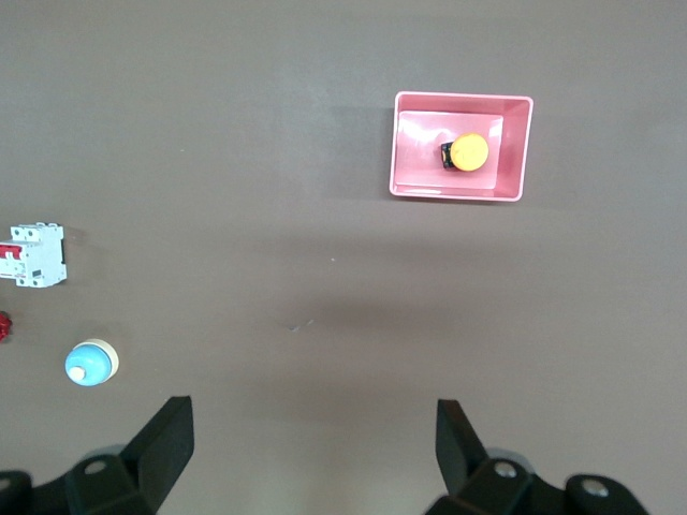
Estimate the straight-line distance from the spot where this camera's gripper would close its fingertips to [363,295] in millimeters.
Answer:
392

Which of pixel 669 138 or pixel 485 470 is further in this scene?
pixel 669 138

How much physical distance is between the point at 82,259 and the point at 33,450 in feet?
1.05

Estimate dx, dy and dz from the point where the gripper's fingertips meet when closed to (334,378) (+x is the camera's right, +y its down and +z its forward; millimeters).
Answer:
(-6, 107, 416)

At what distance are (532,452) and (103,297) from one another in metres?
0.64

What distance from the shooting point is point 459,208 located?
0.53 metres

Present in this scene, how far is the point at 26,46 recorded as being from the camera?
0.51m

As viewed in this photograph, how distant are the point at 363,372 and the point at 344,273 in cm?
14.5

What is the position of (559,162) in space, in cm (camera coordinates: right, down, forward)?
(26.4, -11.9, 50.9)

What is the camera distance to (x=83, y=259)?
56.2cm

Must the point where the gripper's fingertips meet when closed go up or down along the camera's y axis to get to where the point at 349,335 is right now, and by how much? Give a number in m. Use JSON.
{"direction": "down", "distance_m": 0.044}

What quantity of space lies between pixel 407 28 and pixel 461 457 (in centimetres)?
49.8

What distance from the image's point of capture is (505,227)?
0.53 m

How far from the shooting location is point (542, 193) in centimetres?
51.8

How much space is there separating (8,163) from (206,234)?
0.908 ft

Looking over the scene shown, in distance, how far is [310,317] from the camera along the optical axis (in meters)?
0.56

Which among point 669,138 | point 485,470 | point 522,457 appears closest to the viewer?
point 485,470

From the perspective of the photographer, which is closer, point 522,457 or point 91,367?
point 91,367

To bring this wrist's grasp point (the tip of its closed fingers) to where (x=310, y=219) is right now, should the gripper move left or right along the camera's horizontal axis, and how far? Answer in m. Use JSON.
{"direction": "left", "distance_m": 0.035}

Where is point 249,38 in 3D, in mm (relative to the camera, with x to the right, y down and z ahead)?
(-117, -267, 498)

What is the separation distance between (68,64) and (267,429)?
0.55 meters

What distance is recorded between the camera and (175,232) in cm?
54.9

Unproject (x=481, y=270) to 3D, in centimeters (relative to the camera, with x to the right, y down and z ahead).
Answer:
(17.6, 1.5, 54.1)

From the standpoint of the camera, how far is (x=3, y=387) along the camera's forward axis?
609 mm

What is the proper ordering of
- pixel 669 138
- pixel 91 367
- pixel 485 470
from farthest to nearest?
pixel 91 367 > pixel 669 138 > pixel 485 470

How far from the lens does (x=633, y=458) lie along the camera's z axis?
1.913 ft

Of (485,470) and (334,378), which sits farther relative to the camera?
(334,378)
